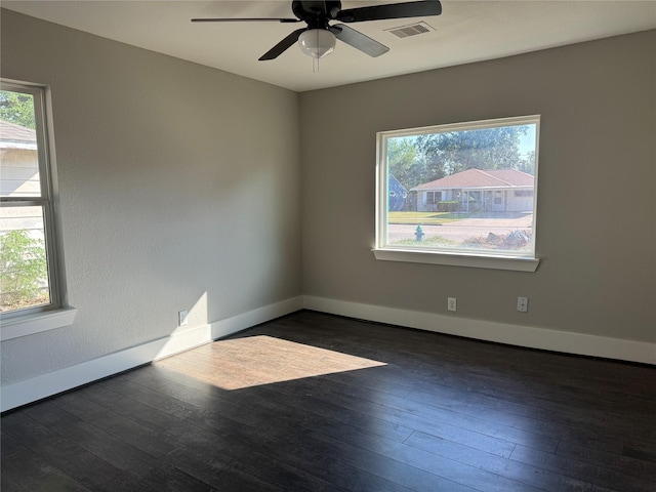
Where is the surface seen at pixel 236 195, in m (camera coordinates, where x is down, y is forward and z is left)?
(-0.49, 4.07, 0.89)

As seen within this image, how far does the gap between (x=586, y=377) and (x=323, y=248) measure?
9.03 feet

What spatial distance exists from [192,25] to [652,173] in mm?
3389

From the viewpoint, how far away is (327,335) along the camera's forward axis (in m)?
4.01

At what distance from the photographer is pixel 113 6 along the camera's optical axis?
8.16 ft

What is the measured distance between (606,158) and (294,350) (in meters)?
2.91

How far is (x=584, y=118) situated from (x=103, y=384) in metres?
4.10

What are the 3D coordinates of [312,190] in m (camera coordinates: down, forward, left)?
(-0.64, 4.77, 0.18)

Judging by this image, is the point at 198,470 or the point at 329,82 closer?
the point at 198,470

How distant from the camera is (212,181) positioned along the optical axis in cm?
383

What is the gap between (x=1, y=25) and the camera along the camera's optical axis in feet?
8.14

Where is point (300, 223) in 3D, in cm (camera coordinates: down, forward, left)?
(-26, 489, 32)

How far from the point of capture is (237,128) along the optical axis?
158 inches

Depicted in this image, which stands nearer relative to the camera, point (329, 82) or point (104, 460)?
point (104, 460)

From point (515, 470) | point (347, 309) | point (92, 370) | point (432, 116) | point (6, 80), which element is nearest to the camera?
point (515, 470)

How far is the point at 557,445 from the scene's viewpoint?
2.20 metres

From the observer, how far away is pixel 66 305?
2918 millimetres

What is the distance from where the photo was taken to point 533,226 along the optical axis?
353cm

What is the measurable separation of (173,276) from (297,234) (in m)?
1.67

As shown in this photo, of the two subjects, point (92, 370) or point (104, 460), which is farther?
point (92, 370)

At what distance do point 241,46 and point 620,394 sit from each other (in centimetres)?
360

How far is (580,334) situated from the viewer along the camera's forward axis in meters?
3.38

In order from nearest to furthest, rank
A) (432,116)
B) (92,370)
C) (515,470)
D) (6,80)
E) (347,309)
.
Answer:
(515,470), (6,80), (92,370), (432,116), (347,309)
